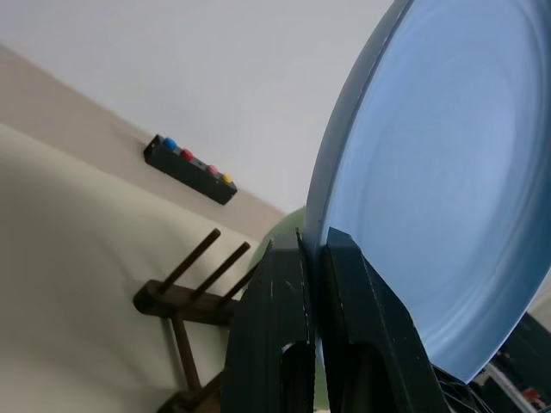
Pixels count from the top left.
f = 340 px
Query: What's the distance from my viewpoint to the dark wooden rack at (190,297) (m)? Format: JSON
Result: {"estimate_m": 0.291}
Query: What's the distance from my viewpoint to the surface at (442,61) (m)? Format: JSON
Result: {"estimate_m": 0.123}
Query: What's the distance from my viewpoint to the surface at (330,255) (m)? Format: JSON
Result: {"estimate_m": 0.079}
